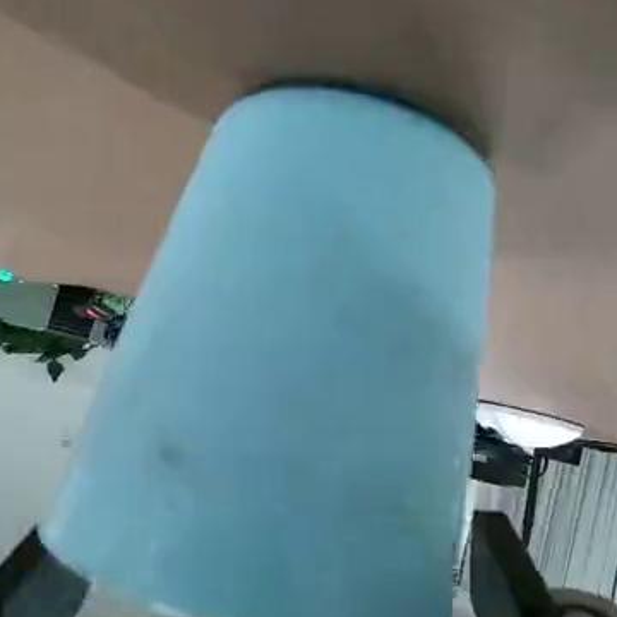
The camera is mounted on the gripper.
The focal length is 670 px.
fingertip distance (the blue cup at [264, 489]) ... 3 in
